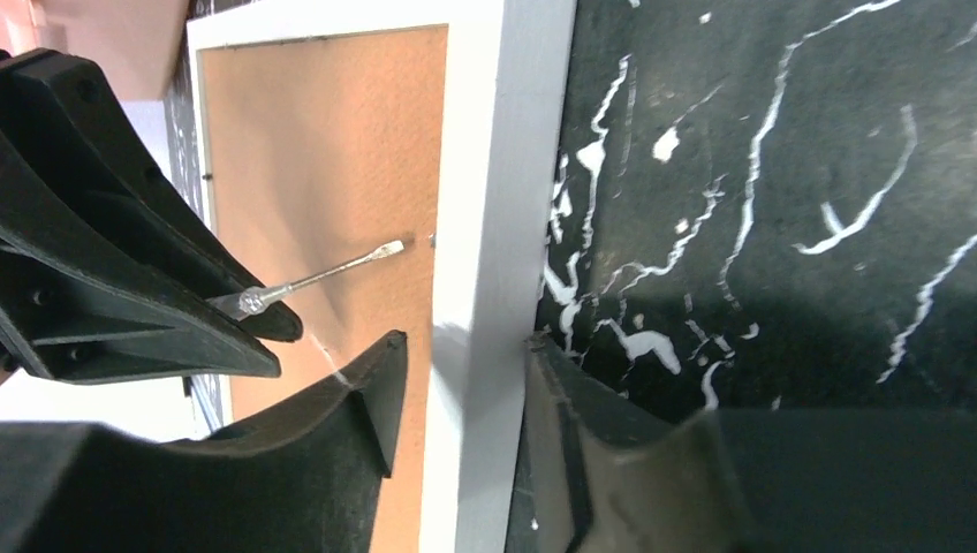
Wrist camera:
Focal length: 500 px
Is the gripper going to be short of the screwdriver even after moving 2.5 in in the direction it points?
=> nope
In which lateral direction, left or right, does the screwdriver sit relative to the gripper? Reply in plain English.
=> Left, judging by the image.
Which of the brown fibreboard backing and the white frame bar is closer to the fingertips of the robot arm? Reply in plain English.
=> The white frame bar — that one's closer.
